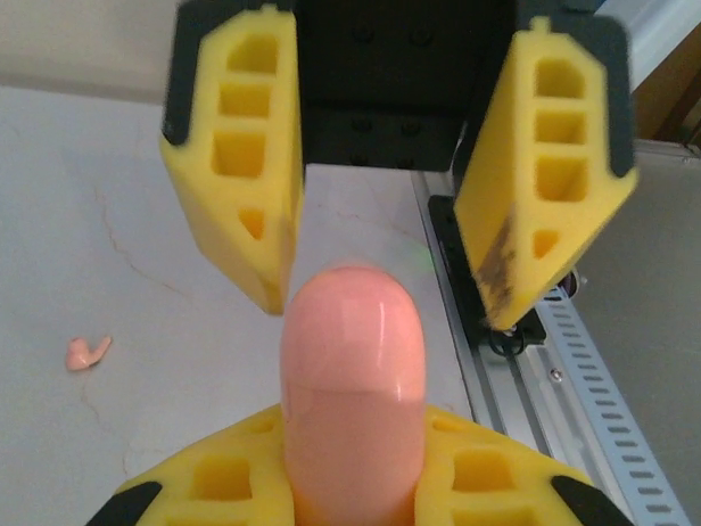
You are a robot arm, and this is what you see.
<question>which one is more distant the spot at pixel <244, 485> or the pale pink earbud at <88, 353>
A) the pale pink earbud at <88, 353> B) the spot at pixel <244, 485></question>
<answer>A) the pale pink earbud at <88, 353></answer>
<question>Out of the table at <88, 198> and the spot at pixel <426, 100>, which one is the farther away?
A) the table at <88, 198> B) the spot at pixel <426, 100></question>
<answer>A) the table at <88, 198></answer>
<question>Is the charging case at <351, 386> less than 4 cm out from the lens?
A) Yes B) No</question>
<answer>B) No</answer>
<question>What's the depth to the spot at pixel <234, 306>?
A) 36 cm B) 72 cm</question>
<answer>A) 36 cm</answer>
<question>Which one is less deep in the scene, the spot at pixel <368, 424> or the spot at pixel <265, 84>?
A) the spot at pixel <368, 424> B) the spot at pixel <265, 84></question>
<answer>A) the spot at pixel <368, 424></answer>
